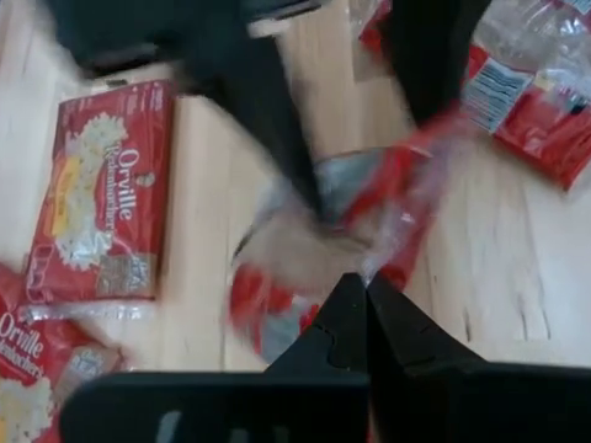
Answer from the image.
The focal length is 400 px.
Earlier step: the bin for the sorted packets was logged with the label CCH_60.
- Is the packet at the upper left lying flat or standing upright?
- It is lying flat on the wooden surface.
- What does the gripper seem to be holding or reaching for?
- It seems to be at a blurry red and clear plastic wrapper in the middle.
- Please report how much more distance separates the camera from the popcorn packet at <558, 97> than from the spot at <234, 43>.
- 7.6 centimetres
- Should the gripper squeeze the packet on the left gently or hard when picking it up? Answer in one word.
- Gently
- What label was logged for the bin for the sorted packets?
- CCH_60
